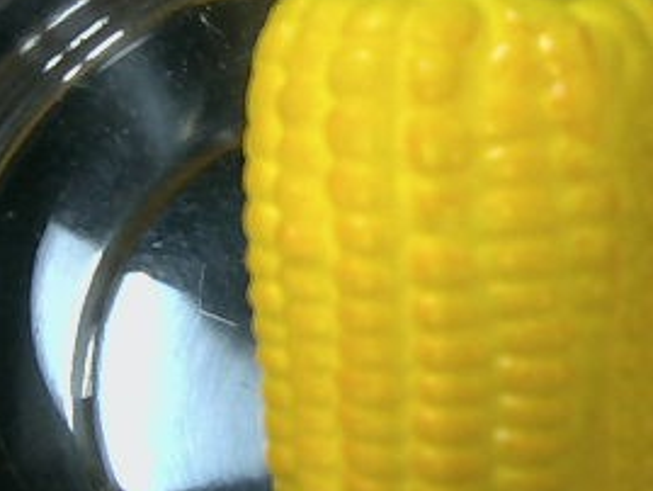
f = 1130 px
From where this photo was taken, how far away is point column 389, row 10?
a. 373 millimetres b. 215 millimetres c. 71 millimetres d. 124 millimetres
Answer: d
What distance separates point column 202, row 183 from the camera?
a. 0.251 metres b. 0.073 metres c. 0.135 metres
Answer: a
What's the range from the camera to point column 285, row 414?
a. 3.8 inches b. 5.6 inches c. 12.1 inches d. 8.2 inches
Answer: b
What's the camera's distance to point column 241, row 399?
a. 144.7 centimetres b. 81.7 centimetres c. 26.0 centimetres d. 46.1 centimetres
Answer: c
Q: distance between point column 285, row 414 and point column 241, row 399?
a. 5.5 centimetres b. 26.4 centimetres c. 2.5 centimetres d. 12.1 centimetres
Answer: d
